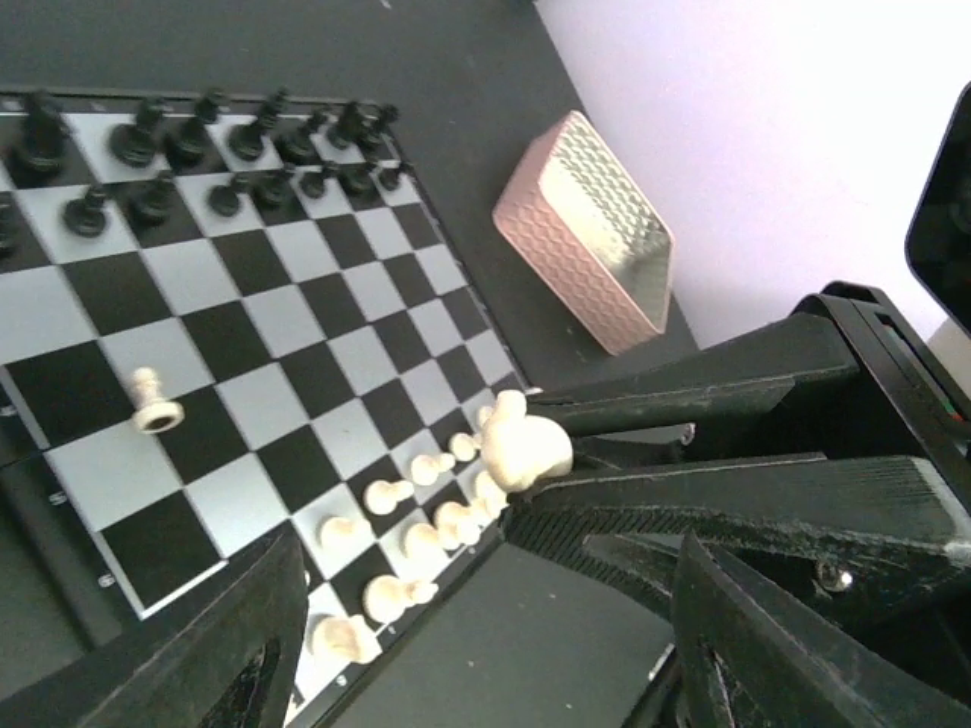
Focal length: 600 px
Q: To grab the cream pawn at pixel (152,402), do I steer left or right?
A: Should be left.
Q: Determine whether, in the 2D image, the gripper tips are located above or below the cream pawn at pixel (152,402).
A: The gripper tips appear below the cream pawn at pixel (152,402) in the 2D image.
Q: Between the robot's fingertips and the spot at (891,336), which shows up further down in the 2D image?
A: The robot's fingertips are further down in the 2D image.
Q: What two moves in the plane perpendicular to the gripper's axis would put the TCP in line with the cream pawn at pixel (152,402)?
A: Move the gripper 12.6cm to the left and 3.5cm down.
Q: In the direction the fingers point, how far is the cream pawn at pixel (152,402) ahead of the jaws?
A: Around 11.7cm to go.
